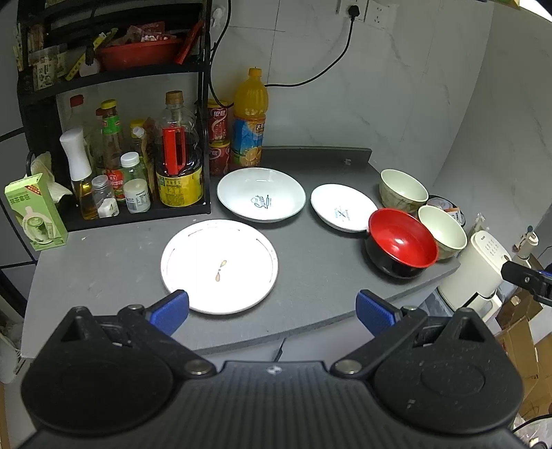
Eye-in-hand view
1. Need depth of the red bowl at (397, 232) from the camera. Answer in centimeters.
52.7 cm
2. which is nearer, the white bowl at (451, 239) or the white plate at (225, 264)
the white plate
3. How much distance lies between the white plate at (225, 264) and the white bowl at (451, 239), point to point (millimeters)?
544 mm
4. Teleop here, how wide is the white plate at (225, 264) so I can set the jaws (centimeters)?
19.5 cm
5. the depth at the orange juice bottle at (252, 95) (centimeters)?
51.4 cm
